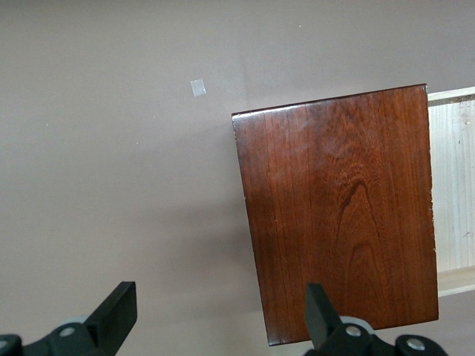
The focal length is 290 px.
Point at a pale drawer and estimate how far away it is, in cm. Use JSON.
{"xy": [454, 186], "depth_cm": 49.0}
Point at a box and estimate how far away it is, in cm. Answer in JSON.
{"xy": [338, 208], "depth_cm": 39.1}
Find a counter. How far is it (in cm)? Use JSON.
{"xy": [112, 186], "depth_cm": 59.6}
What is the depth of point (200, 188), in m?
0.60
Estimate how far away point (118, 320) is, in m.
0.13
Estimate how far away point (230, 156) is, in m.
0.59
